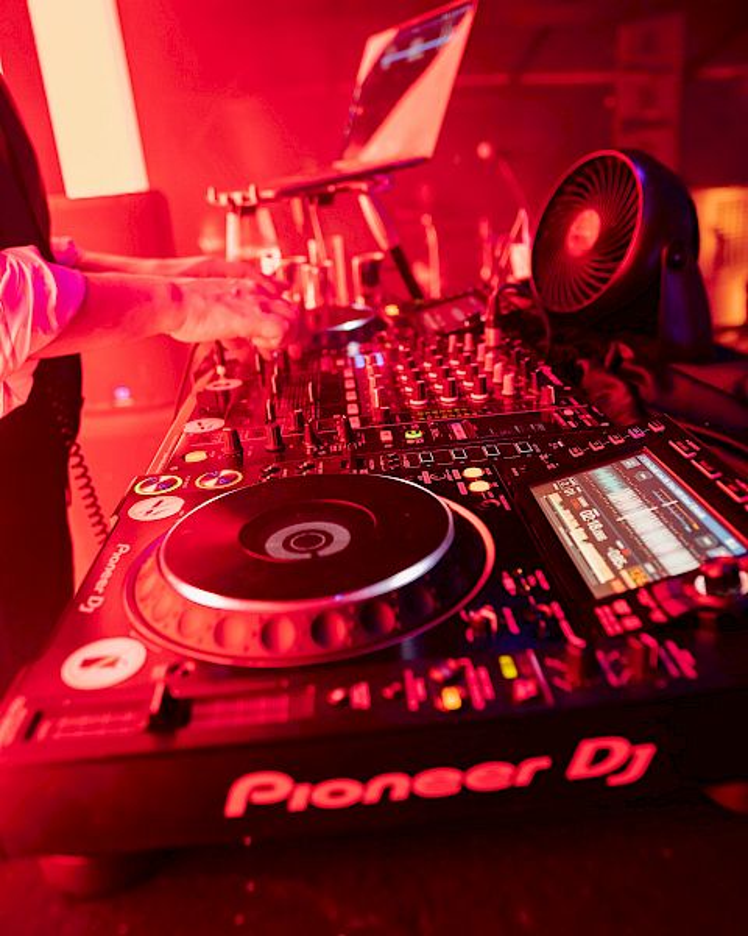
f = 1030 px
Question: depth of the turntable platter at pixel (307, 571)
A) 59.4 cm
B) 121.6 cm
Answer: A

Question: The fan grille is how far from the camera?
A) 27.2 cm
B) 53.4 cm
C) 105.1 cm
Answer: C

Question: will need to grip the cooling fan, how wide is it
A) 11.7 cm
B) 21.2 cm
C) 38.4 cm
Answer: B

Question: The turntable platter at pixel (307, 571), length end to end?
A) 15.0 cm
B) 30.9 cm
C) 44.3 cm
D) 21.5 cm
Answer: D

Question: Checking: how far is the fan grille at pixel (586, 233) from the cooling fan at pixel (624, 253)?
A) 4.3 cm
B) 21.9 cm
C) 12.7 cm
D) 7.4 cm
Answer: D

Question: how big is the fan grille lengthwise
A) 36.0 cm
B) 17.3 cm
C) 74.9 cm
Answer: B

